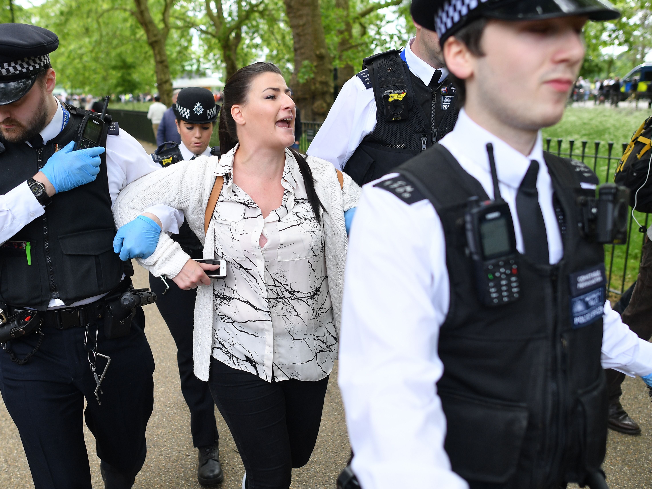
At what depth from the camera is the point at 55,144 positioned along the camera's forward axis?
102 inches

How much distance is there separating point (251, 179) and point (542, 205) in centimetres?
145

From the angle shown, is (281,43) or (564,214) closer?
(564,214)

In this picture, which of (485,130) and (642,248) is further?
(642,248)

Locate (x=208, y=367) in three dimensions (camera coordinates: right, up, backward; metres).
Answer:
(-0.47, -0.50, -2.47)

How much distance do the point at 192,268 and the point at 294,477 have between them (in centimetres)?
165

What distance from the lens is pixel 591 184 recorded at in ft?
4.99

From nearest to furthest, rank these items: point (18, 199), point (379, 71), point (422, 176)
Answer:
1. point (422, 176)
2. point (18, 199)
3. point (379, 71)

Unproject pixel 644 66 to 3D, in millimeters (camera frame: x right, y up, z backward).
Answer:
(18018, 10104, -35142)

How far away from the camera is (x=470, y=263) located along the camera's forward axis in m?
1.26

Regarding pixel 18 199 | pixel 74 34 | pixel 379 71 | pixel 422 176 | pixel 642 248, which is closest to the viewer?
pixel 422 176

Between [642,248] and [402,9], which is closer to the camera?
[642,248]

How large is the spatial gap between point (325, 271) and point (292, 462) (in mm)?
854

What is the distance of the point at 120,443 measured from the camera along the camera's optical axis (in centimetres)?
283

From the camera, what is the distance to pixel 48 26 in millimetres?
23562

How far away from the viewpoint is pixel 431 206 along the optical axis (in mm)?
1262

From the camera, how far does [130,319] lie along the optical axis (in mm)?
2674

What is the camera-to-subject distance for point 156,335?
5.66 metres

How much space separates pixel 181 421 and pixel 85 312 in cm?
173

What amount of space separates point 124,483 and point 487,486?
85.3 inches

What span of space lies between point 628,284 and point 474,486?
18.5ft

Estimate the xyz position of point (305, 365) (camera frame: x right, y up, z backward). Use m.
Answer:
(-0.08, -0.50, -2.52)

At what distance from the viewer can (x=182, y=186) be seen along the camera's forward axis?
8.36ft
